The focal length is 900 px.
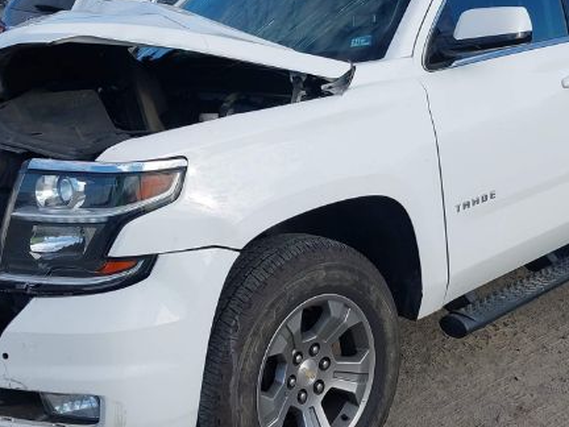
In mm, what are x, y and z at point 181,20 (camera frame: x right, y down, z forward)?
(-374, -698, 3211)

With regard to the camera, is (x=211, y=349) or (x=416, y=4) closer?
(x=211, y=349)

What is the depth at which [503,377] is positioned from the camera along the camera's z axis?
412 centimetres

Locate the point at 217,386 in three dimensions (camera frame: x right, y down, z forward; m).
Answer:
(-0.21, 0.53, 2.83)

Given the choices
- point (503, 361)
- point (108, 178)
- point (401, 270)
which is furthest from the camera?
point (503, 361)

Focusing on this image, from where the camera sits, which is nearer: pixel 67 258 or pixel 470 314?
pixel 67 258

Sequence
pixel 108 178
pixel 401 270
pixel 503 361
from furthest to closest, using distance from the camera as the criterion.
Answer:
pixel 503 361 → pixel 401 270 → pixel 108 178

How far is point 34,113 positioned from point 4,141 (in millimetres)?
288

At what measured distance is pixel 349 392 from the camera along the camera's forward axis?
3.30 meters

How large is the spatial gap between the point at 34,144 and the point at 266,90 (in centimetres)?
101

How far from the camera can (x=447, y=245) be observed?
11.5 ft

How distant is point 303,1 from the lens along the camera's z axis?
405cm

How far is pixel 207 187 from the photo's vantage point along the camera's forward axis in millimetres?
2756

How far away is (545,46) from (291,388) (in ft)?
6.36

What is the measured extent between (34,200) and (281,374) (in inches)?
39.6

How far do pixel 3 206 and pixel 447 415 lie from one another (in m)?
1.99

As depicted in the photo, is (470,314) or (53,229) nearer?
(53,229)

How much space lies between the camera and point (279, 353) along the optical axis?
10.1 ft

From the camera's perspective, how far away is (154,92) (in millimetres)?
3474

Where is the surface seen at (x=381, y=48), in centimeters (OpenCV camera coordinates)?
(38, -65, 348)

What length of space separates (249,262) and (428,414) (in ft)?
4.34

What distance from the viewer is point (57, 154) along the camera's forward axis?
9.22 feet

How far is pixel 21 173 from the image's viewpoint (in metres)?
2.84
